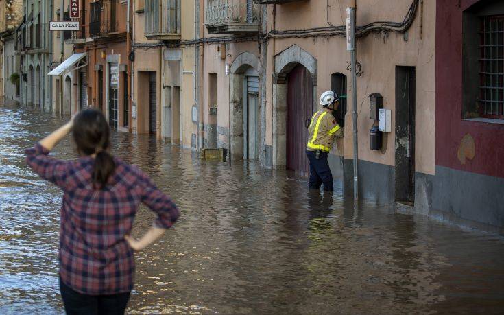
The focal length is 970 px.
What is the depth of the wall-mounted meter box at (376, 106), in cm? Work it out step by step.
Endpoints: (375, 93), (375, 120)
Actual span ≈ 39.1 cm
Apparent span = 120 - 93 = 27 px
Depth = focal length · actual span / apparent span = 970 · 39.1 / 27 = 1404.7 cm
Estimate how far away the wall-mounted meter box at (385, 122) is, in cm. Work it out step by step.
Endpoints: (384, 108), (384, 132)
Actual span ≈ 33.5 cm
Apparent span = 132 - 108 = 24 px
Depth = focal length · actual span / apparent span = 970 · 33.5 / 24 = 1354.0 cm
